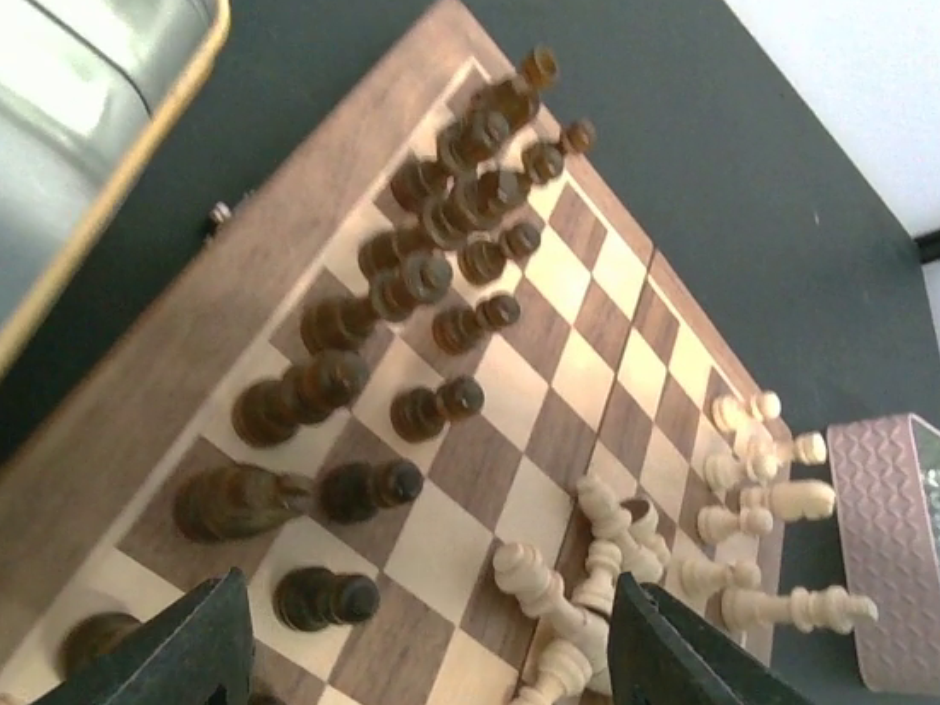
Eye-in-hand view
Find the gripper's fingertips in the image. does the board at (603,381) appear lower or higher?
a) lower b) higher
b
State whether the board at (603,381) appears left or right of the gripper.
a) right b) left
a
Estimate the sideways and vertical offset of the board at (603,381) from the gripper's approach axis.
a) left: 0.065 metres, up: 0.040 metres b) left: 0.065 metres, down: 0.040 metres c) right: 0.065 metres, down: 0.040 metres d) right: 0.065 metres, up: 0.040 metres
c
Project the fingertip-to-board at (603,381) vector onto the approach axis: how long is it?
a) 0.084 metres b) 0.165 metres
b
